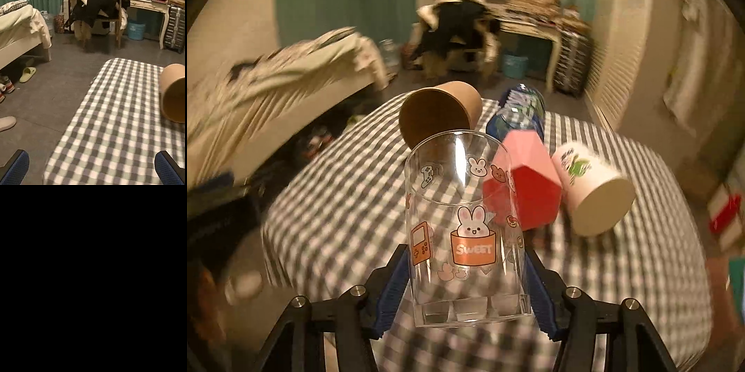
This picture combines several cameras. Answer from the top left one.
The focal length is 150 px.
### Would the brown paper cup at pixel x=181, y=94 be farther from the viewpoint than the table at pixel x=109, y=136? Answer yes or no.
yes

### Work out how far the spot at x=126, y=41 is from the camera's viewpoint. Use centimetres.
228.9 centimetres

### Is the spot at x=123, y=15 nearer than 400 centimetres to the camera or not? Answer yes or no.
yes

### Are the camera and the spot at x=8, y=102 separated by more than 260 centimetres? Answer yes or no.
no

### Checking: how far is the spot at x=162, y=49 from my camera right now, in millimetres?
2106 millimetres

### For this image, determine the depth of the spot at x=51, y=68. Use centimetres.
148.9 centimetres

